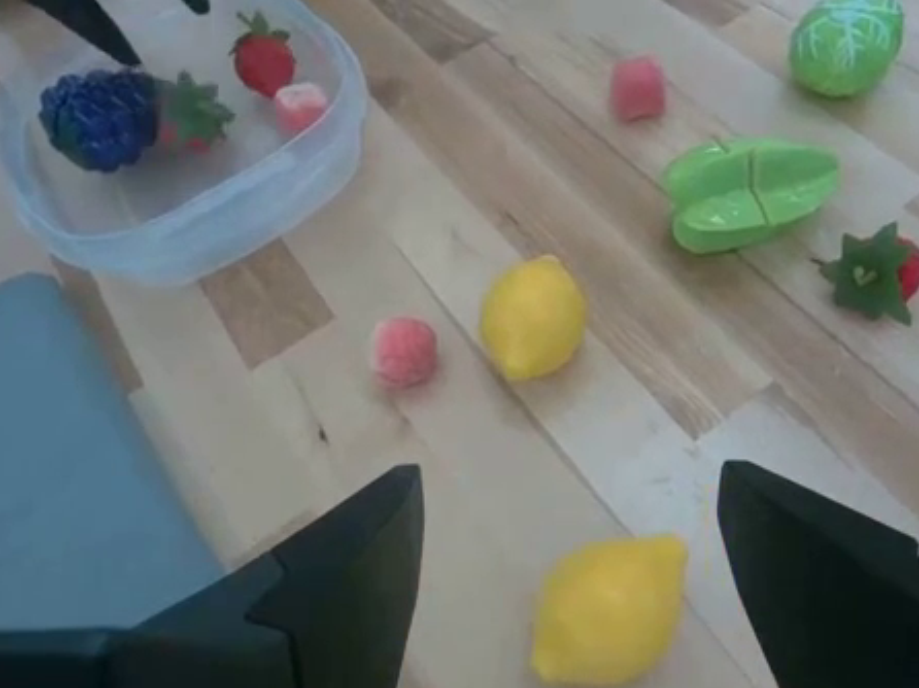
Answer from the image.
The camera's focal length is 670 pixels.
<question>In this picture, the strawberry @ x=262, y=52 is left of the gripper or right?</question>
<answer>left</answer>
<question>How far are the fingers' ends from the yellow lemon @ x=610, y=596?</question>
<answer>11.6 cm</answer>
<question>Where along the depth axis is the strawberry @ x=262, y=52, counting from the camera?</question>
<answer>35.8 cm</answer>
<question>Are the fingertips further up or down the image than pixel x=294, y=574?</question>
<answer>up</answer>
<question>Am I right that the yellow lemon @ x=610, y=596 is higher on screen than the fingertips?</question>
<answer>no</answer>
